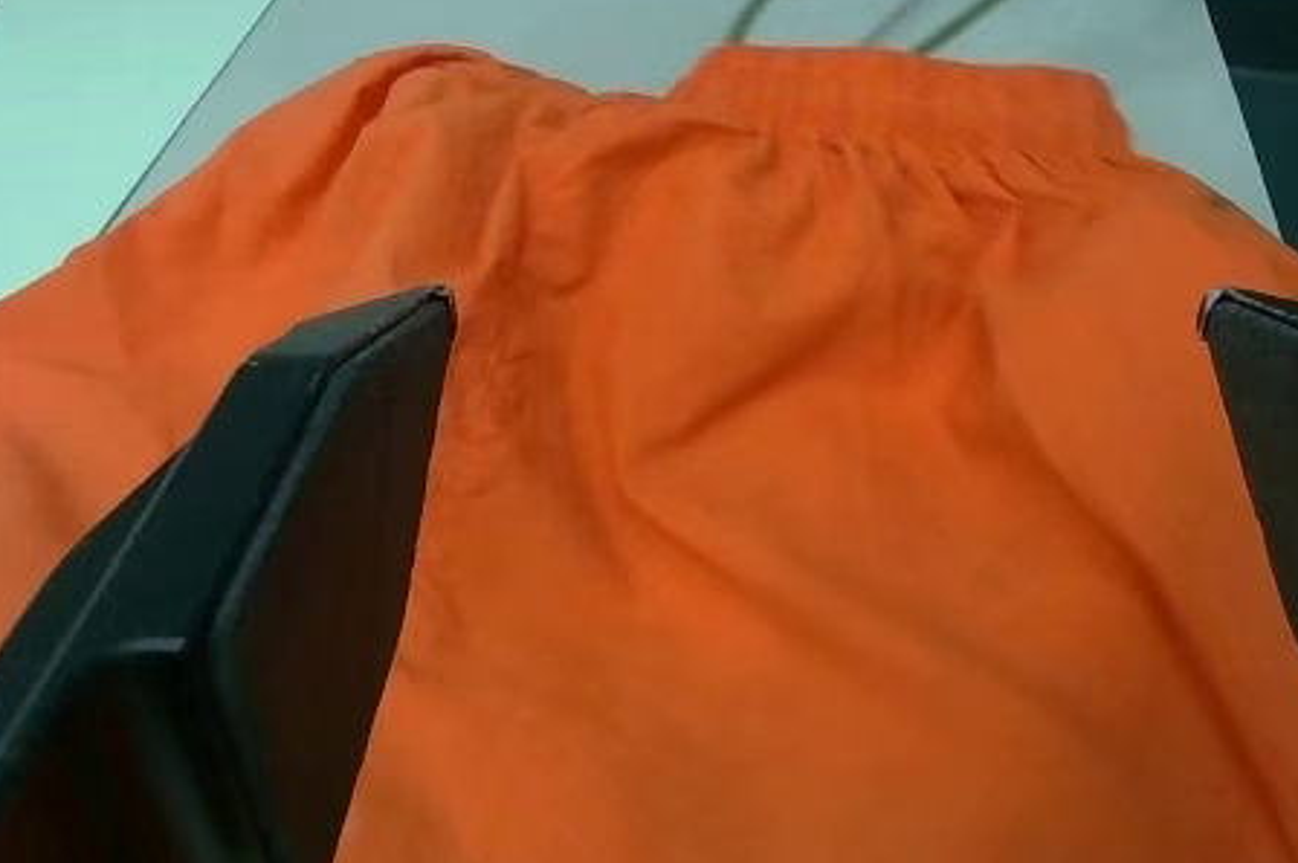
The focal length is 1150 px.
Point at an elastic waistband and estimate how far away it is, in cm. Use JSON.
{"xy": [859, 94], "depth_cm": 32.6}
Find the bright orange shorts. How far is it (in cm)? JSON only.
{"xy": [841, 548], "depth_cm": 24.8}
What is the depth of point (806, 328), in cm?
28.4
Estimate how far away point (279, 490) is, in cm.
7.0
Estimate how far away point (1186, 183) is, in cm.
27.6
